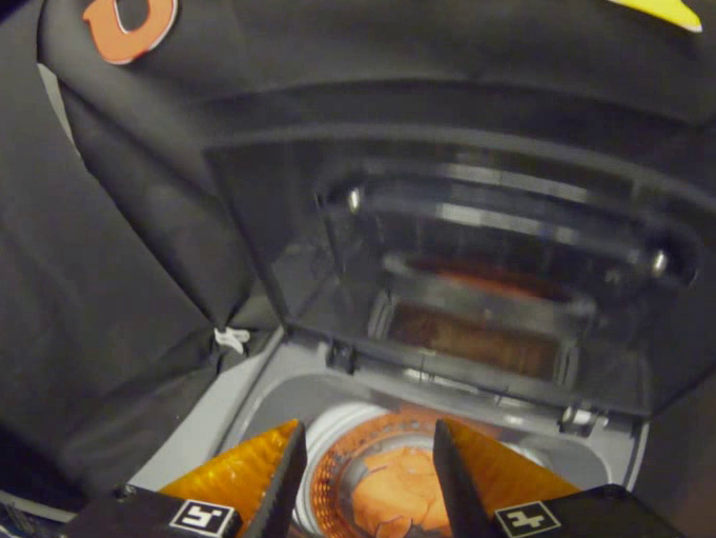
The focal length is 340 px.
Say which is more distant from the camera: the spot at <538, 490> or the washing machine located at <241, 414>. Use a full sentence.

Between the spot at <538, 490> and the washing machine located at <241, 414>, the object deeper in the scene is the washing machine located at <241, 414>.

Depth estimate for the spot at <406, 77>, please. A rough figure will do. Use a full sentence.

Seen from the camera, the spot at <406, 77> lies at a depth of 362 mm.

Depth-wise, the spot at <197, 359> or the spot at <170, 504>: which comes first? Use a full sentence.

Weighing the spot at <197, 359> against the spot at <170, 504> for camera distance, the nearer is the spot at <170, 504>.

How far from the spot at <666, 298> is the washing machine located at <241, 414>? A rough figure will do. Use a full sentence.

The estimated distance from the spot at <666, 298> to the washing machine located at <241, 414> is 316 mm.

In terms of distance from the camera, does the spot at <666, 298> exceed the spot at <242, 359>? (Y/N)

N

